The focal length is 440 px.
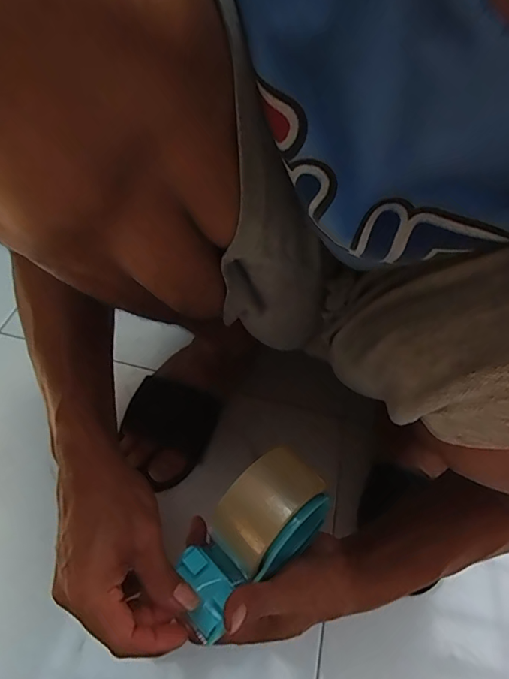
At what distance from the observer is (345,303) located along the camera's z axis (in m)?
0.38

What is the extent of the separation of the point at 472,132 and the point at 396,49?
47 mm

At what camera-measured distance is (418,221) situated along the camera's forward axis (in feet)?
0.68

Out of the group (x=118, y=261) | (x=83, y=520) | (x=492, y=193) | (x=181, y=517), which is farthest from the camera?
(x=181, y=517)

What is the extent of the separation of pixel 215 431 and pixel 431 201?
414mm

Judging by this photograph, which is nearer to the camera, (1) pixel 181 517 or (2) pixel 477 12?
(2) pixel 477 12

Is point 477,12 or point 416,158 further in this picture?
point 416,158

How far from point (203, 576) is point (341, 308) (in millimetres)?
248

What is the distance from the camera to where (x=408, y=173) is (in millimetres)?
203

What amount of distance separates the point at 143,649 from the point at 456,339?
28.7 cm

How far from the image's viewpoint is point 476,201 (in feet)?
0.66

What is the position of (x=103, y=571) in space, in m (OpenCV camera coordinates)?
(-0.100, 0.154, 0.294)

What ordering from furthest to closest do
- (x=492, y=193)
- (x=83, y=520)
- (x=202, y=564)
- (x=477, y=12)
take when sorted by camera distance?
(x=202, y=564) → (x=83, y=520) → (x=492, y=193) → (x=477, y=12)

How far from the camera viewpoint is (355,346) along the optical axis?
1.154 feet

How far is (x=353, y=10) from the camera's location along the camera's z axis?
0.17 meters

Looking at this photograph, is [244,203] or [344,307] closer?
[244,203]

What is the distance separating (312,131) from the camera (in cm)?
19.5

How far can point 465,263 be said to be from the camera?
0.22m

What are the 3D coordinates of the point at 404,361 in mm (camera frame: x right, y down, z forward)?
(82, 12, 244)

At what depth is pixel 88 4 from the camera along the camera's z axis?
13.0 cm

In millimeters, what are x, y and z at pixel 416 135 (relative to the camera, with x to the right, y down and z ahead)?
(71, -89, 194)

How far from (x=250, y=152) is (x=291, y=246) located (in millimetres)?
88

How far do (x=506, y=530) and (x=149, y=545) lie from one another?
0.944 ft
